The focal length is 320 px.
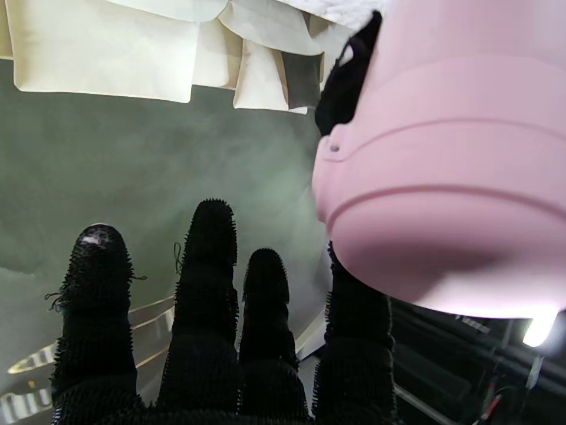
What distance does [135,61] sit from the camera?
22.00 inches

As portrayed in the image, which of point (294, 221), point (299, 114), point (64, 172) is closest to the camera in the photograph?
point (64, 172)

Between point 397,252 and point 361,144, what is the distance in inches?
1.20

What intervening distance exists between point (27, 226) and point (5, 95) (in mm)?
198

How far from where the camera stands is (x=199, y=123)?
28.21 inches

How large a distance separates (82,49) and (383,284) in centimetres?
59.2

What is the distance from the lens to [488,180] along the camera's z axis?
0.224 feet

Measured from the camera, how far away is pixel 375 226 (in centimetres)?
8.1

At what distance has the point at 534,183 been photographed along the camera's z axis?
0.067 m

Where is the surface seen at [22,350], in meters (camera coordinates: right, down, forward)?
(-0.441, 0.234, 0.506)

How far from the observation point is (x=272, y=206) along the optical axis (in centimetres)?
101.7

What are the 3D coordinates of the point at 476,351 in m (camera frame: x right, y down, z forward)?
(1.756, 1.264, 3.029)

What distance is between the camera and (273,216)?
1031 millimetres

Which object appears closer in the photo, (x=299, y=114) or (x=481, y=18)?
(x=481, y=18)

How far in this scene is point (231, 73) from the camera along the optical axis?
0.726m

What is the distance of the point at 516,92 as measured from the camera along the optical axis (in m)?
0.076

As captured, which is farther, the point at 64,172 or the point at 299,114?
the point at 299,114

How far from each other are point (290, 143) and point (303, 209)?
0.269 metres

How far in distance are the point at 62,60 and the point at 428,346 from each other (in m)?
3.473

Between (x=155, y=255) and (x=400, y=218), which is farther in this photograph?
(x=155, y=255)

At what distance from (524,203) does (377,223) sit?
2.9 centimetres

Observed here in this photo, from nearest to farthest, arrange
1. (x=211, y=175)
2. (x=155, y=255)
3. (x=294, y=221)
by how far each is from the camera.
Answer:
(x=155, y=255)
(x=211, y=175)
(x=294, y=221)

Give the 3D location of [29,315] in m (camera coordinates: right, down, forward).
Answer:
(-0.428, 0.174, 0.508)
